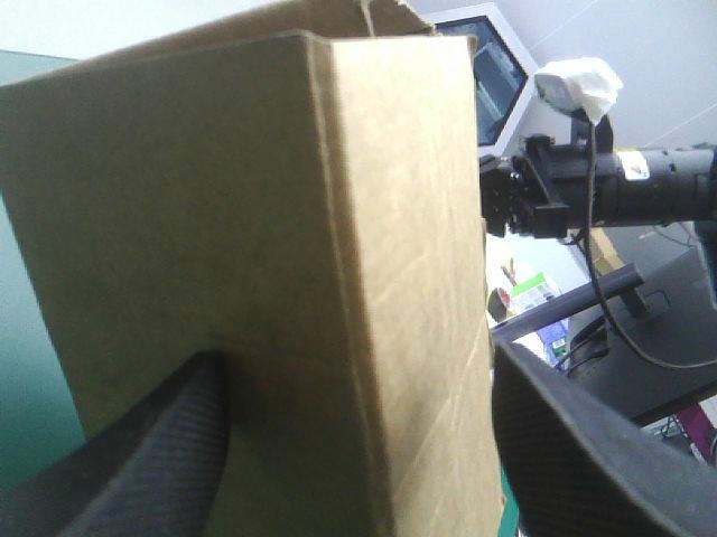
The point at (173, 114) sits 4.0 inches from the camera.
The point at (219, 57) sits 3.6 inches from the camera.
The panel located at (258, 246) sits 4.0 inches from the camera.
